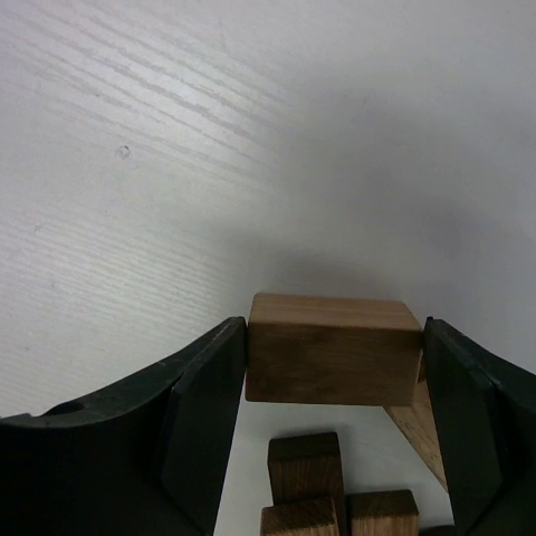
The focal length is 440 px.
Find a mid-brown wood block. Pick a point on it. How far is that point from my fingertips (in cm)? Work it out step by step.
Where the fingertips would meet: pixel (333, 327), depth: about 14.9 cm
Mid-brown wood block: pixel (318, 351), depth: about 14.5 cm
Ahead = object depth - fingertip depth = 14.5 - 14.9 = -0.4 cm
Right of the fingertips: about -0.5 cm
Down from the fingertips: about 0.7 cm
Total distance = sqrt(ahead^2 + right^2 + down^2) = sqrt((-0.4)^2 + (-0.5)^2 + 0.7^2) = 0.9 cm
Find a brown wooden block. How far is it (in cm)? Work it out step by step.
Pixel: (308, 518)
Edge pixels: (261, 517), (334, 517)
Size in pixels = 334 - 261 = 73 px
Real size: about 2.9 cm
Distance = focal length * real size / size in pixels = 440 * 2.9 / 73 = 17.5 cm
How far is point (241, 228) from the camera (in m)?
0.16
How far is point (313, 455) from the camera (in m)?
0.18
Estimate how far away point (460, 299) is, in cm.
17.8
